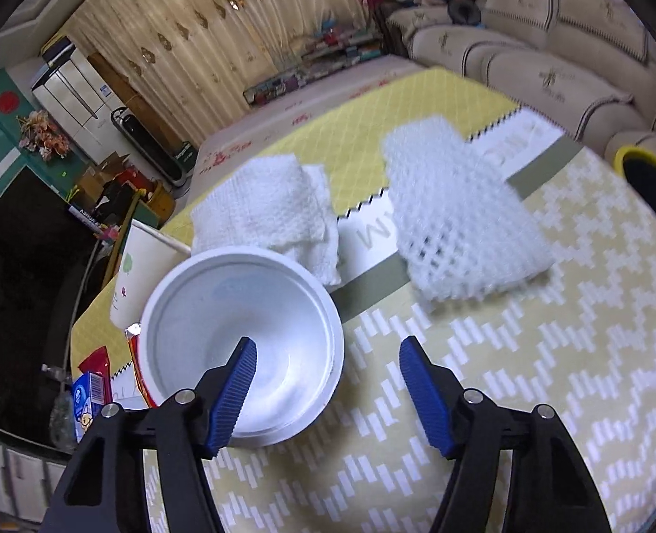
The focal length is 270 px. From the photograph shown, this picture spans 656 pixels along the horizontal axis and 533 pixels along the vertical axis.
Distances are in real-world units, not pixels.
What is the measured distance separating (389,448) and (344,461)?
0.025 m

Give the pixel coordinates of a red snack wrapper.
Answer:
(94, 365)

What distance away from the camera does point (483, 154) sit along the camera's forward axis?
7.08 inches

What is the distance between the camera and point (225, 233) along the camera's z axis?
0.156 metres

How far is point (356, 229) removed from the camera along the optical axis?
0.615 feet

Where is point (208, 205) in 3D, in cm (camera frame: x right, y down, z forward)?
(-8.4, -4.3, 17.5)

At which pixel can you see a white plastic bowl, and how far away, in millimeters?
(220, 321), 131 millimeters

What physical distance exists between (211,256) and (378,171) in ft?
0.475

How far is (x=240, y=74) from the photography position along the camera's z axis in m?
1.945

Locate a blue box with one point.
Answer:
(85, 400)

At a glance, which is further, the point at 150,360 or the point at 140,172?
the point at 140,172

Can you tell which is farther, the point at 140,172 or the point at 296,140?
the point at 140,172

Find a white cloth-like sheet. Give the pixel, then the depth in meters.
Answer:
(264, 206), 0.145 meters

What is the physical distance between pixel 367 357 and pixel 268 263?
7.2cm

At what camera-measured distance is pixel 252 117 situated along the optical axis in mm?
1848

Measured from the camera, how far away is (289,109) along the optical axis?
1.647 metres

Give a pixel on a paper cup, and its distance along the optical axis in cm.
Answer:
(135, 267), 16.7 cm

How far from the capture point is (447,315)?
0.448 feet

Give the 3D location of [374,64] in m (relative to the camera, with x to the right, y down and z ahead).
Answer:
(0.360, -1.561, 1.651)

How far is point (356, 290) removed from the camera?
6.47 inches

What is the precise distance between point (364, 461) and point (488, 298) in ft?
0.359

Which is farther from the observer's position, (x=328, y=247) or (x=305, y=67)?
(x=305, y=67)

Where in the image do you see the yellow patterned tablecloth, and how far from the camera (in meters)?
[525,383], 0.101 meters
